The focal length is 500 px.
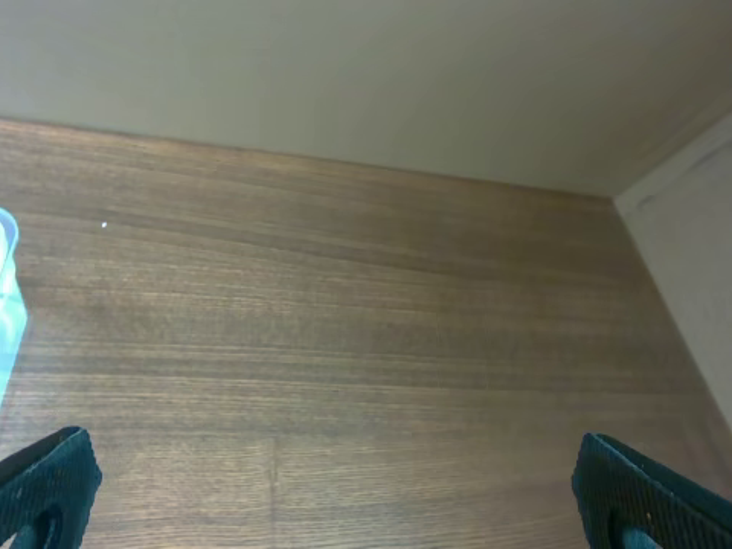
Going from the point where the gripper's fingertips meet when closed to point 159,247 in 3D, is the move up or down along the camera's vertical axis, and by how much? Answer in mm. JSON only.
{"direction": "up", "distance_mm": 57}

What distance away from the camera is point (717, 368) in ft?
1.841

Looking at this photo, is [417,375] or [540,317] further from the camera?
[540,317]

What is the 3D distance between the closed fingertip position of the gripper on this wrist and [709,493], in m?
0.059

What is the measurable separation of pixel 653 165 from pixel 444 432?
17.80 inches

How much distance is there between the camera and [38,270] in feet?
1.164

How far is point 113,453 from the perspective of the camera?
1.029ft

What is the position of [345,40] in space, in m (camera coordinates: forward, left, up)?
(0.406, 0.017, 0.193)

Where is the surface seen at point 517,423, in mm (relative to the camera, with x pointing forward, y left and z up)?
(445, -133, -131)

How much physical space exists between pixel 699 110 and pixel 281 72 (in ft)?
1.500

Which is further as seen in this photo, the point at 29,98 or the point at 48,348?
the point at 29,98

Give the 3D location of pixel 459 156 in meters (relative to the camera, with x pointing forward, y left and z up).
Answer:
(0.561, -0.104, 0.132)

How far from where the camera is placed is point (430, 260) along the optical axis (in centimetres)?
50.8

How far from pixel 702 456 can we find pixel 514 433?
0.711 ft

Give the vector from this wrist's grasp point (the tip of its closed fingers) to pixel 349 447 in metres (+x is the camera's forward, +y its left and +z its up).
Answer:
(0.282, 0.006, -0.097)

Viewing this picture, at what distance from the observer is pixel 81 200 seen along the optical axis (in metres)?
0.397

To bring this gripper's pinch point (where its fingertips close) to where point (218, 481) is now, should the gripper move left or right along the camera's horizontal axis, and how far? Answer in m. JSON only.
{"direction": "left", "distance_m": 0.094}

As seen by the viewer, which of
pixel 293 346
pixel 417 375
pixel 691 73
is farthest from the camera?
pixel 691 73

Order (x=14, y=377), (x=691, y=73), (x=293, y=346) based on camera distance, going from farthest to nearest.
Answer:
(x=691, y=73), (x=293, y=346), (x=14, y=377)

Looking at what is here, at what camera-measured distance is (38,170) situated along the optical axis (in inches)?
15.61

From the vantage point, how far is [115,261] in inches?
15.01

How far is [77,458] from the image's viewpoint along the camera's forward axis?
8.5cm

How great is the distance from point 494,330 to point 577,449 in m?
0.126

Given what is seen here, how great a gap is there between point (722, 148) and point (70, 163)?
0.671 m

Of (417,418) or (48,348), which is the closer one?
(48,348)

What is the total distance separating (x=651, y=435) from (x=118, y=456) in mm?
478

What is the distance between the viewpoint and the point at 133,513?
0.301 meters
